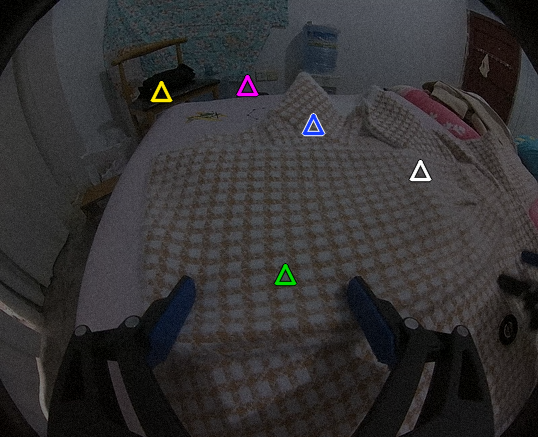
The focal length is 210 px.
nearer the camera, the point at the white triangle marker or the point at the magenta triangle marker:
point at the white triangle marker
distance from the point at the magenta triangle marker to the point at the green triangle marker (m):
1.575
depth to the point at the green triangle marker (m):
0.114
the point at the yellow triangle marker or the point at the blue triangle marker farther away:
point at the yellow triangle marker
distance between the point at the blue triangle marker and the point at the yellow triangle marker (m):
0.892
